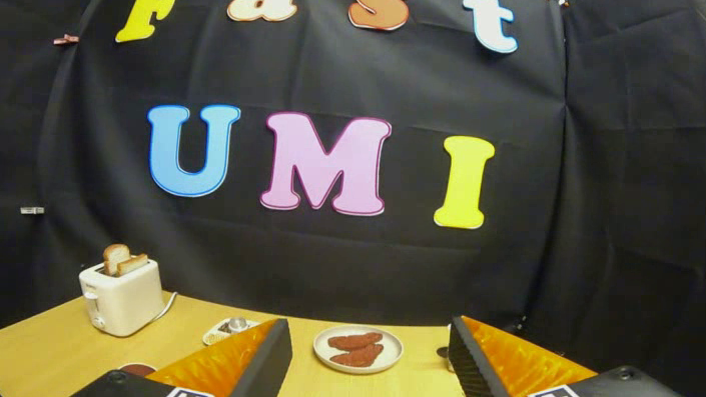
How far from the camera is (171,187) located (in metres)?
0.899

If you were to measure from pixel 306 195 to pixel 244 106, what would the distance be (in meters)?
0.357

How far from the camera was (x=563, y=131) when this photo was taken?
95.1 centimetres

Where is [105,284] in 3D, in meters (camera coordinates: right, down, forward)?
(-0.536, 0.216, 0.533)

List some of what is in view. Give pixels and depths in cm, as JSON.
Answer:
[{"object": "toaster", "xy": [121, 296], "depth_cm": 55.7}]

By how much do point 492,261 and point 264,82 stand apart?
0.940 metres

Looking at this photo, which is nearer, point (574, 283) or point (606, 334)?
point (606, 334)

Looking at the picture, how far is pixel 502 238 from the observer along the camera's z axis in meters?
0.944

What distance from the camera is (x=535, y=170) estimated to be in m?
0.945

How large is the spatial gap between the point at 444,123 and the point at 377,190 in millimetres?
307

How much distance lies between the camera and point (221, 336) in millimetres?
639

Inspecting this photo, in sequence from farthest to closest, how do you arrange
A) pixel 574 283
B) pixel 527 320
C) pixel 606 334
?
pixel 527 320, pixel 574 283, pixel 606 334

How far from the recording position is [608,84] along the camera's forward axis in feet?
2.522

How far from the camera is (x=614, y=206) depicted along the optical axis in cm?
73.5

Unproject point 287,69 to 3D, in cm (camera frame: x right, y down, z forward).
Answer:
(-20.1, -44.1, 90.2)

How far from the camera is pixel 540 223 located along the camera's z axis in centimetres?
95.2

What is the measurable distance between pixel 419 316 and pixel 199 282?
69.0cm

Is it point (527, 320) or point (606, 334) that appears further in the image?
point (527, 320)
